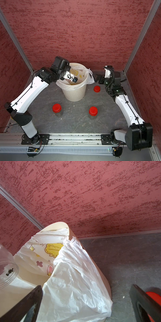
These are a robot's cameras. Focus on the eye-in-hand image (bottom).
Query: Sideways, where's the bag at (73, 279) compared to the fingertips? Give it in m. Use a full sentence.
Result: Relative to the jaws, the side-to-side position of the bag at (73, 279) is 0.020 meters left.
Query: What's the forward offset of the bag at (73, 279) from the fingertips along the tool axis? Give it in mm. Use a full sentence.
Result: The forward offset of the bag at (73, 279) from the gripper's fingertips along the approach axis is 44 millimeters.
